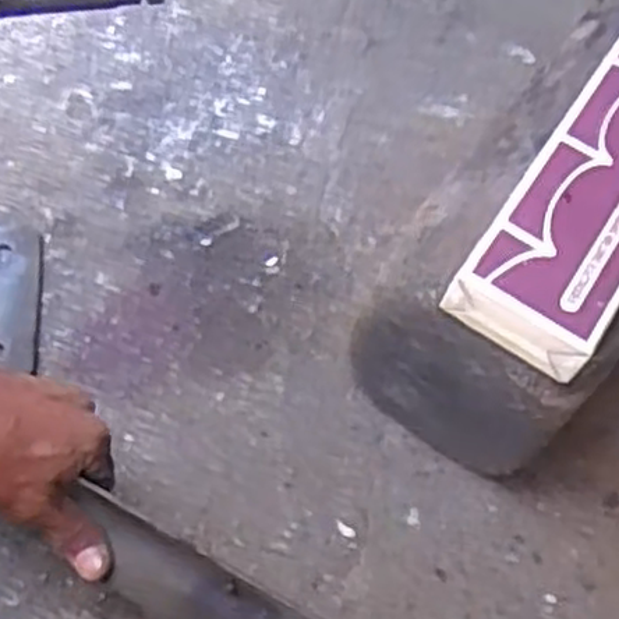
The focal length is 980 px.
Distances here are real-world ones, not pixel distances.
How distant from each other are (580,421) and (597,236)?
20.1cm

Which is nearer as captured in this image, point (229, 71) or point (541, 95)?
point (541, 95)

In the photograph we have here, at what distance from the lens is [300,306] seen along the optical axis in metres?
0.729

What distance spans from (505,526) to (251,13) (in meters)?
0.485

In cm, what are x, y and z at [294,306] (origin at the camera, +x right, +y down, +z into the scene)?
(-1.1, -0.3, 72.9)

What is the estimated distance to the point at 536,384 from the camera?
21.92 inches

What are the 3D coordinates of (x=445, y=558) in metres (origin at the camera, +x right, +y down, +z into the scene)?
(0.088, 0.163, 0.655)

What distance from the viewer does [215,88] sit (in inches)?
32.52

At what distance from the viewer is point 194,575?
564mm

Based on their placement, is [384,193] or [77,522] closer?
[77,522]

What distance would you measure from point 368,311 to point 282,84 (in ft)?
0.974

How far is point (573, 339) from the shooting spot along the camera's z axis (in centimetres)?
52.0

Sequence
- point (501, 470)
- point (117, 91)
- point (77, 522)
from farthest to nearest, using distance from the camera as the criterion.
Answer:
point (117, 91)
point (501, 470)
point (77, 522)

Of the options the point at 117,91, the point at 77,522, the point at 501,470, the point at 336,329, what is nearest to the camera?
the point at 77,522

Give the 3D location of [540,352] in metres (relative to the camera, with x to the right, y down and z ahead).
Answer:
(0.124, 0.023, 0.537)

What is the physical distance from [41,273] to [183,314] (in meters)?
0.111

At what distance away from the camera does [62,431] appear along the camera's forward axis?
1.782ft

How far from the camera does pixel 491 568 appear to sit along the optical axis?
2.154ft

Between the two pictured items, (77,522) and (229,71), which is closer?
(77,522)

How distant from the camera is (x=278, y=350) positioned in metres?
0.709

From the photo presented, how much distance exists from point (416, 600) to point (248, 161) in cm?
35.9

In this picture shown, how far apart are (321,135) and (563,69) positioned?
213 mm

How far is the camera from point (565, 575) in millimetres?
659
